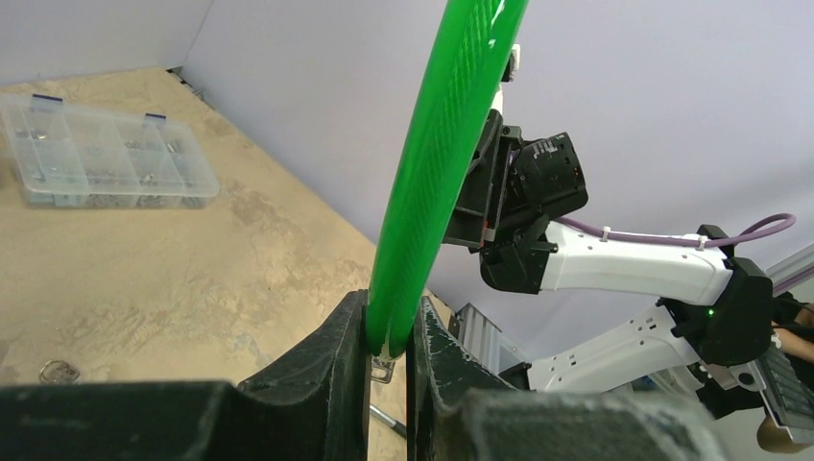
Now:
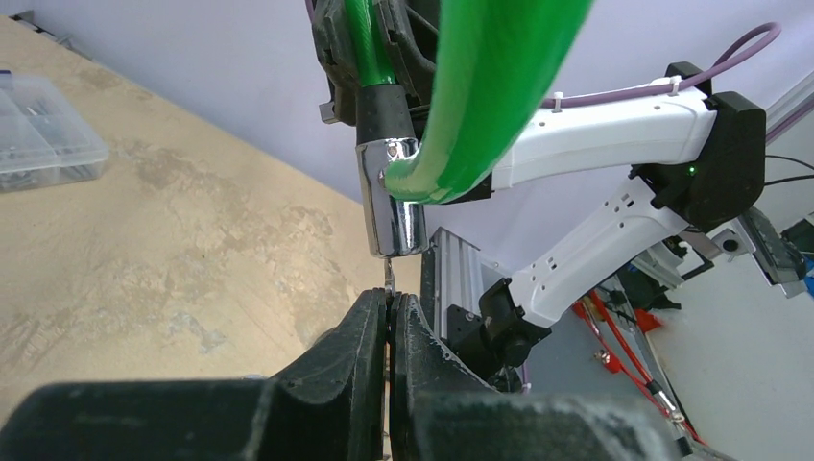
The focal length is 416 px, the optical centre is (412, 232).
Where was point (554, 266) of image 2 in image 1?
[573, 363]
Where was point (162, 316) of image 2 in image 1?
[231, 333]
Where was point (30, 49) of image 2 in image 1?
[175, 97]
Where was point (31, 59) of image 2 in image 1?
[175, 105]
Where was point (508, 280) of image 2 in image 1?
[528, 365]
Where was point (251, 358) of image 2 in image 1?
hidden
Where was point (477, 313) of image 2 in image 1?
hidden
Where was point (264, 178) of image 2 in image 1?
[327, 230]
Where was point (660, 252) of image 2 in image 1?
[681, 373]
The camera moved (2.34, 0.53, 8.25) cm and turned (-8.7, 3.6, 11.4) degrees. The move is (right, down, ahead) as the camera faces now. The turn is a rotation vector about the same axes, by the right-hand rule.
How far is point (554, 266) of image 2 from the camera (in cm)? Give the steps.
Match in image 1: (573, 363)
Lens distortion: small
Corrected for the turn = (573, 363) rotated by (8.7, -3.6, -11.4) degrees = (555, 265)
Parallax in x = 555 - 554 = 1 px, too small to triangulate
Estimated depth ≈ 49.1 cm
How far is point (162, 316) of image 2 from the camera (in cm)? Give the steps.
Match in image 1: (231, 333)
Lens distortion: small
Corrected for the turn = (231, 333) rotated by (8.7, -3.6, -11.4) degrees = (223, 306)
Parallax in x = 223 - 162 = 61 px
Pixels from centre = 223 - 412 = -189 px
Depth = (focal length × move right - pixels from centre × move ahead) / parallax = (416 × 2.34 - (-189) × 8.25) / 61 = (973.44 - (-1559.25)) / 61 = 2532.69 / 61 = 41.5 cm
